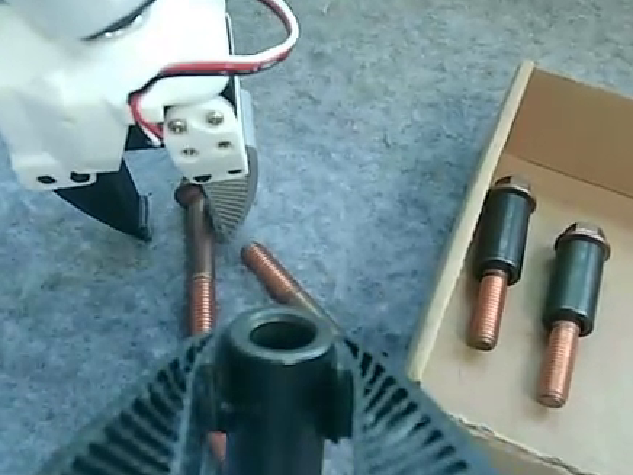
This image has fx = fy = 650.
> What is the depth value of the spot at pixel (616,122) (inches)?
roughly 10.5 in
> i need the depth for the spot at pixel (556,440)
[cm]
roughly 22.5 cm
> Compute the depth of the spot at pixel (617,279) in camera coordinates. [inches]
roughly 10.5 in
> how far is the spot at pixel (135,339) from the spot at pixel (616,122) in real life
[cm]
roughly 20.6 cm
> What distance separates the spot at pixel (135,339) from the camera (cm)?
roughly 23.2 cm
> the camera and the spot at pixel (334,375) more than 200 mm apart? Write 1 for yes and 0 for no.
0
